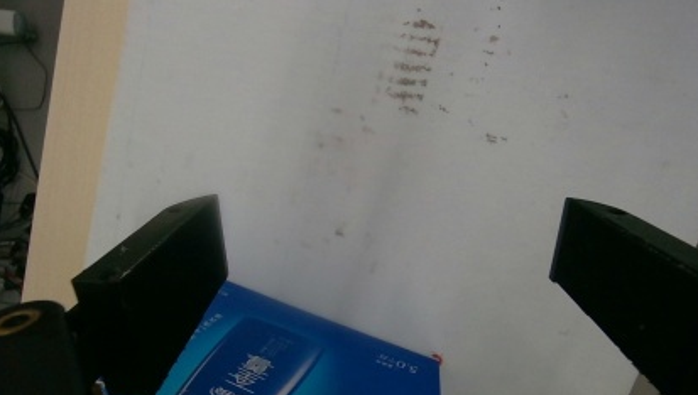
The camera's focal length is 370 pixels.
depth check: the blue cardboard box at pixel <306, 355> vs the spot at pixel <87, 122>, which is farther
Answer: Farther: the spot at pixel <87, 122>
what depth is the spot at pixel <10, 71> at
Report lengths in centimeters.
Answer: It's roughly 116.9 cm from the lens.
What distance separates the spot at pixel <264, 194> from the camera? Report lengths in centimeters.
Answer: 32.5 cm from the camera.
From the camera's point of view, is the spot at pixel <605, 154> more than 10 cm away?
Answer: Yes
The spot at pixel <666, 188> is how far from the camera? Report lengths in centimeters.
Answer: It's roughly 26.3 cm from the lens.
